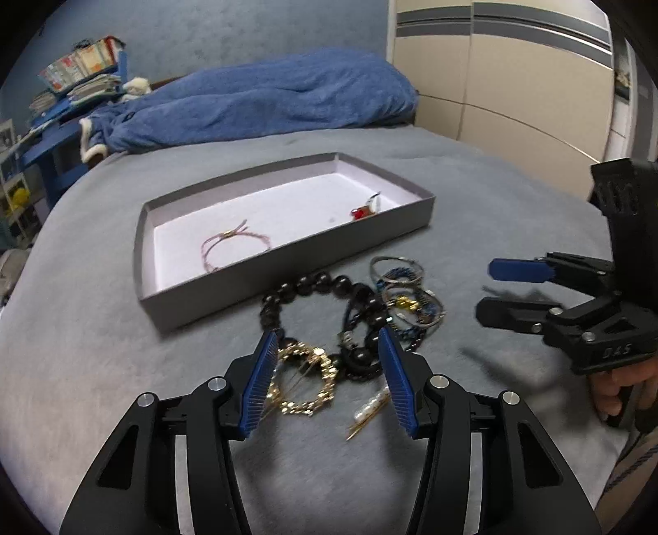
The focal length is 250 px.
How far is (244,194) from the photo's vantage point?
317 millimetres

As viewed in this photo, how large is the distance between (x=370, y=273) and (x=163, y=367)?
17.4 cm

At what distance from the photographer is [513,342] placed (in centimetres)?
15.0

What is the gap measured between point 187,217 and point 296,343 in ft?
0.76

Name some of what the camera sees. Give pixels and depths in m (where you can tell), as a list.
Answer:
- grey tray [287, 263]: 0.182 m
- pink cord bracelet [234, 245]
- red earring [364, 208]

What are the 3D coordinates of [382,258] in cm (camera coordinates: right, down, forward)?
(4.8, -1.2, 22.4)

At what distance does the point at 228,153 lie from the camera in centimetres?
53.1

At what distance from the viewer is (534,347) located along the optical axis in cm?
14.5

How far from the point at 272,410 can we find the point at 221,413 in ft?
0.20

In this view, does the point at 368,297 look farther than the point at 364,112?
No

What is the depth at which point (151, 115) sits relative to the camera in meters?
0.62

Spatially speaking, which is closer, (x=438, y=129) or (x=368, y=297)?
(x=368, y=297)

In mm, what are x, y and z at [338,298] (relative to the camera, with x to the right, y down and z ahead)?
(7, 20, 187)

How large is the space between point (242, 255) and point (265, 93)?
0.87 meters

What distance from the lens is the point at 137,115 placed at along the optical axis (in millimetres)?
600

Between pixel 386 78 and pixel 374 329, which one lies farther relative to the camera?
pixel 386 78

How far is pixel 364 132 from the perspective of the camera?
765 mm

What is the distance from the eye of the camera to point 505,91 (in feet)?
2.73
